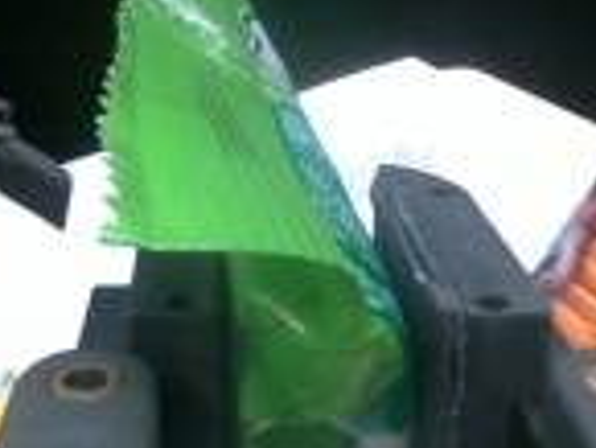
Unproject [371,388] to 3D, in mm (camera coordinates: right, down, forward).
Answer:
(6, 15, 82)

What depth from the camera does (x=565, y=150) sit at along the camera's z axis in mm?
627

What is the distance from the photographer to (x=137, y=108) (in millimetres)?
86

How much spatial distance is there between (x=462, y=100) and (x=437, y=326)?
2.134ft

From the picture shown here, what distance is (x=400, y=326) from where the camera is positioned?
84 millimetres

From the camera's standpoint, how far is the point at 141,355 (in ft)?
0.248

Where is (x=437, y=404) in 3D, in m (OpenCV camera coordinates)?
(0.012, 0.016, 0.079)

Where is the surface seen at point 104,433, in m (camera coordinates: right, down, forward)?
(-0.014, 0.015, 0.065)

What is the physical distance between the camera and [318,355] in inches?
3.18

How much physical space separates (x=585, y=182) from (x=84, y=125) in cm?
91.4

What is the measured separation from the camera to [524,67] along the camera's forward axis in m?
1.574

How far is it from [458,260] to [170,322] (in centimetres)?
2.7

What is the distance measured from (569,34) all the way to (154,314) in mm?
1533

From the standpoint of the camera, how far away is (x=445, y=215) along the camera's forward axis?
0.305 feet

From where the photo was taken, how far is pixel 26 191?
0.357 meters

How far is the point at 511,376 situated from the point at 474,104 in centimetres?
64.5

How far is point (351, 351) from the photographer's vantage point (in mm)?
81
